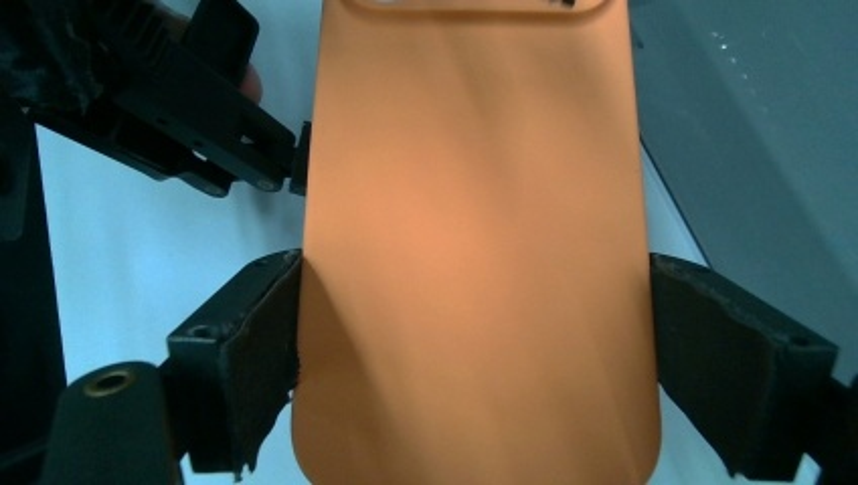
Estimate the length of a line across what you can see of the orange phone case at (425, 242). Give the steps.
Physical span ≈ 6.3 cm
Endpoints: (306, 242), (644, 242)
Span in pixels = 644 - 306 = 338 px
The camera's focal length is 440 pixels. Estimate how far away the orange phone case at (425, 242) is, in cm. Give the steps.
Distance = focal length · physical span / span in pixels = 440 · 6.3 / 338 = 8.2 cm
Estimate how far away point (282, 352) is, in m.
0.075
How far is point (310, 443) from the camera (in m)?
0.076
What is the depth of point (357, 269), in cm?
8.2
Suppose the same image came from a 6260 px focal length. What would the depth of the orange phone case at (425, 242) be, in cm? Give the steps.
Distance = focal length · physical span / span in pixels = 6260 · 6.3 / 338 = 116.7 cm
